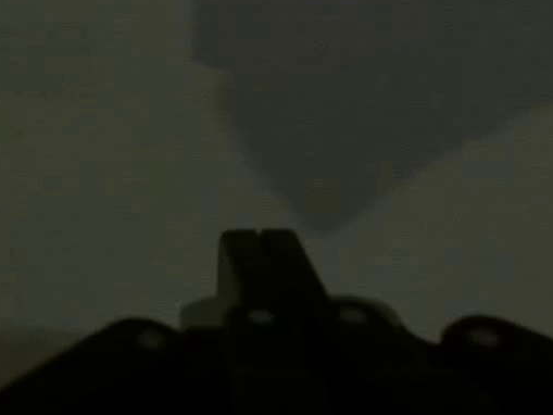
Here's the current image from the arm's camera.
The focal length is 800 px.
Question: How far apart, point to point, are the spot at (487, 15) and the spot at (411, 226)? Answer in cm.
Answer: 8.4

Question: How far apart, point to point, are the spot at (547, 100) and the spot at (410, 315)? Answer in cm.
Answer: 9.5

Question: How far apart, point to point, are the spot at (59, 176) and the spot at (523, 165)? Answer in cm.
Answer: 17.9

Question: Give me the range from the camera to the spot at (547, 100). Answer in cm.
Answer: 32.2

